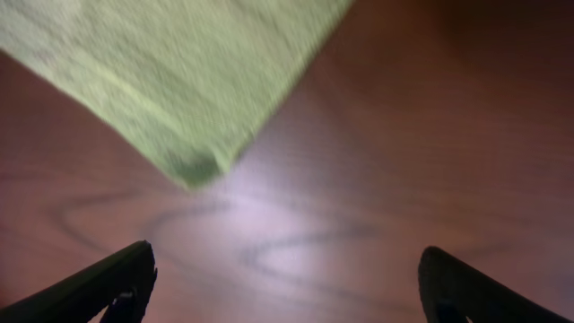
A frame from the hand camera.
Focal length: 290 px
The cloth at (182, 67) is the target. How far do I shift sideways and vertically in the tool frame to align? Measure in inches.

Left 3 in, up 2 in.

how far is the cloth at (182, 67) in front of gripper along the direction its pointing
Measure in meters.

0.15 m.

